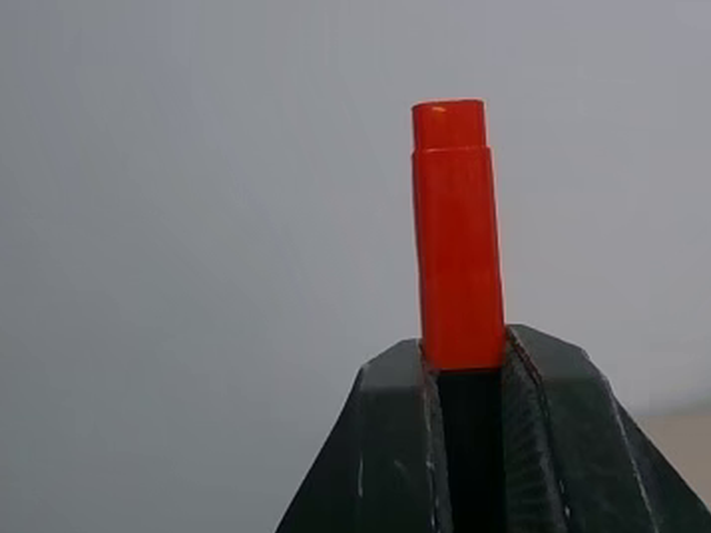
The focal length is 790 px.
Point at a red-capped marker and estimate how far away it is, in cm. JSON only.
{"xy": [455, 233], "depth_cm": 9.6}
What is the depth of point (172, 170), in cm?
73.9
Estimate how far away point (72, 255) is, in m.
0.78
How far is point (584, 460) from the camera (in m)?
0.07
